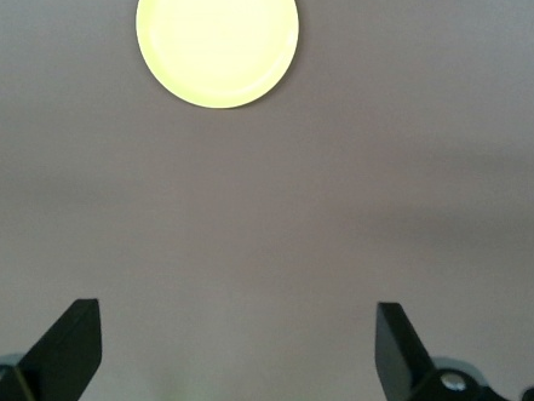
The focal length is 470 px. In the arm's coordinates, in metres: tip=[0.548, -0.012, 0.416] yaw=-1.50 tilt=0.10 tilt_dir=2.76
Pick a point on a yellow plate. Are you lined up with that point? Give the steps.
Yellow plate: at (216, 11)
Where the gripper would land: (277, 120)
Gap right in the image ≈ -0.070 m
Gap up in the image ≈ 0.130 m
Image right, in the arm's axes = (cos(yaw), sin(yaw)) = (cos(-1.50), sin(-1.50)) = (0.071, -0.997)
Image up, in the arm's axes = (-sin(yaw), cos(yaw)) = (0.997, 0.071)
Move = gap right · image right + gap up · image up = -0.070 · (0.071, -0.997) + 0.130 · (0.997, 0.071) = (0.125, 0.079) m
Target = tip + move = (0.548, -0.012) + (0.125, 0.079) = (0.673, 0.067) m
Length of the move = √(0.125² + 0.079²) = 0.148 m
Lined up (within 0.02 m)? 0.148 ≥ 0.02, so no
